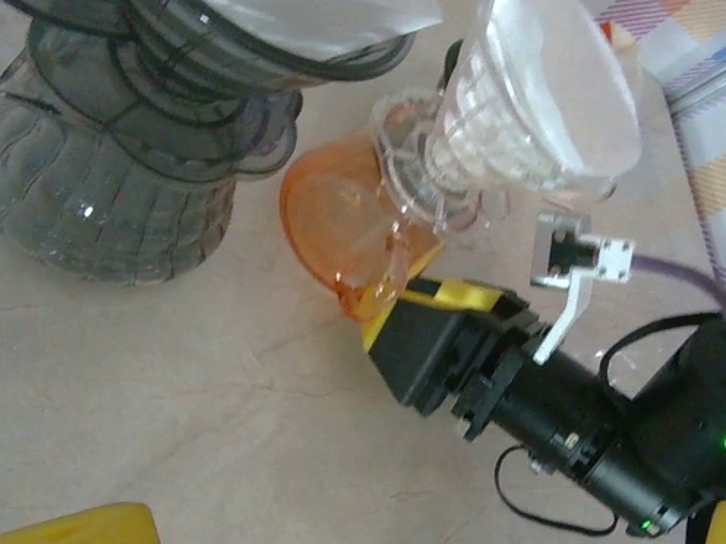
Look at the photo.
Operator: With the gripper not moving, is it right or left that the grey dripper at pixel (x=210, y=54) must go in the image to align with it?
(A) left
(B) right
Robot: B
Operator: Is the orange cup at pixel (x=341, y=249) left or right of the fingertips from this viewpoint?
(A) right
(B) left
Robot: B
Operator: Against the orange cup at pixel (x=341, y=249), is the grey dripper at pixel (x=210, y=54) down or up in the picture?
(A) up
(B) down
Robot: A
